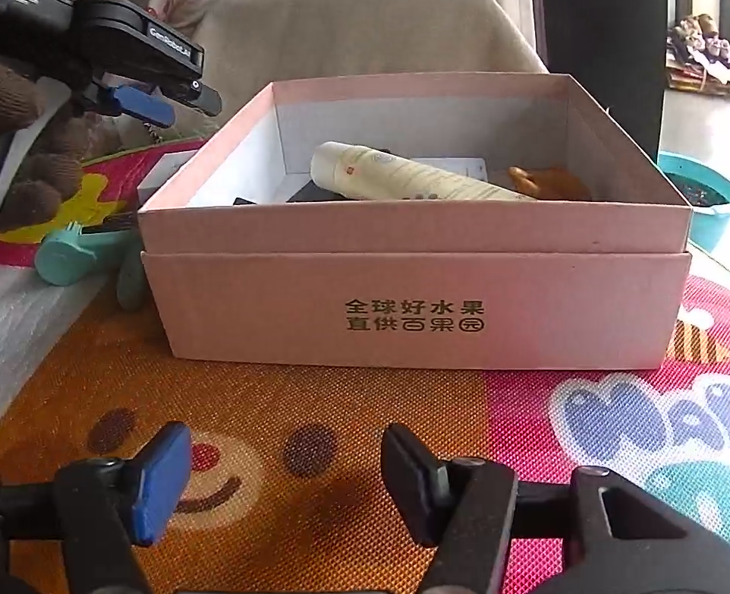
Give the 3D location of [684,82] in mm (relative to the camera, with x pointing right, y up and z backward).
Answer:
(1795, 1149, -2590)

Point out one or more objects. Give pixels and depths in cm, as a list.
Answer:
- pink cardboard box (417, 289): 19.2 cm
- beige-covered sofa (352, 23): 43.3 cm
- cream tube (409, 173): 26.8 cm
- colourful play mat (292, 410): 20.0 cm

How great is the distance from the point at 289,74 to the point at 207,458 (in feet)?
1.238

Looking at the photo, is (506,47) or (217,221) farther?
(506,47)

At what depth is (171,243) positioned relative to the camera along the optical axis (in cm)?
19.5

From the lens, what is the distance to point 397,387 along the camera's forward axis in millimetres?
207

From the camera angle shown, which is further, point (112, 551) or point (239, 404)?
point (239, 404)

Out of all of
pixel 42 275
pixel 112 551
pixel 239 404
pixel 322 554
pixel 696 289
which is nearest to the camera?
pixel 112 551

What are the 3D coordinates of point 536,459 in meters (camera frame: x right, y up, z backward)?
(0.057, -0.052, -0.174)

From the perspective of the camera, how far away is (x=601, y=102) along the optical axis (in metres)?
0.942

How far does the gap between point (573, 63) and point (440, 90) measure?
697 millimetres

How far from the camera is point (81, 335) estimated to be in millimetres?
244

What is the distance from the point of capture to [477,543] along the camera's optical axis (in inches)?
2.78

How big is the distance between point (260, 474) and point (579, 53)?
0.947 metres

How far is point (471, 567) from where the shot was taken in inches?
2.57

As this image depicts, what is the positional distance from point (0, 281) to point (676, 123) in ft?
8.519

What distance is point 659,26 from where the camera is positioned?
2.777 ft

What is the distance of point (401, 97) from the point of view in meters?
0.344
